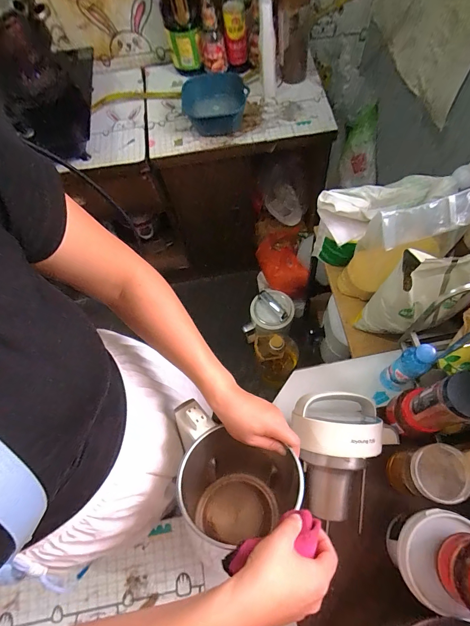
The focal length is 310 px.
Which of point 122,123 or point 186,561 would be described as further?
point 122,123

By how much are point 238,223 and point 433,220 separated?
914 millimetres

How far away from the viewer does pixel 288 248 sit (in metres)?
1.375

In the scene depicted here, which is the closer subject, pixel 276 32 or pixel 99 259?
pixel 99 259

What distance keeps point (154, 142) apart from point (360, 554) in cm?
120.8

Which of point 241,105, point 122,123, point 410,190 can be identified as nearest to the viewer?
point 410,190

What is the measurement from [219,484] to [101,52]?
138.8 centimetres

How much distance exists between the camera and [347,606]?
1.569 feet

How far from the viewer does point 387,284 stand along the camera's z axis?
60.8 centimetres

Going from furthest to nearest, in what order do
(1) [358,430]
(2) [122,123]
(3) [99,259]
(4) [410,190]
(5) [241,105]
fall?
(2) [122,123]
(5) [241,105]
(4) [410,190]
(1) [358,430]
(3) [99,259]

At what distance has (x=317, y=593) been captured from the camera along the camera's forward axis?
0.818ft

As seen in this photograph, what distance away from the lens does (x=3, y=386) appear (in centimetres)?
20.8

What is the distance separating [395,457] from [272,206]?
3.896ft

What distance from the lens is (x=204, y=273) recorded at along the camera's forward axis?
5.015ft

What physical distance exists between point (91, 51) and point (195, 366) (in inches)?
49.85

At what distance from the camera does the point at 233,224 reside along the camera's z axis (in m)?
1.340

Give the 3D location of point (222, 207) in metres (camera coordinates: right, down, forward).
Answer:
(-0.033, -0.378, 1.255)

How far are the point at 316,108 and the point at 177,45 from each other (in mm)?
483

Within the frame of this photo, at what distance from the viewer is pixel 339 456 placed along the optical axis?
1.433 feet

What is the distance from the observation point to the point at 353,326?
29.20 inches

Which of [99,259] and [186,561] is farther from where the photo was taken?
[186,561]

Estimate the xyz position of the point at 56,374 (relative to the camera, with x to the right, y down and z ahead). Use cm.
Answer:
(-11.9, 4.5, 22.3)

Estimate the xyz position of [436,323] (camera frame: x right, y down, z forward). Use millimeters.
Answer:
(410, 25, 598)
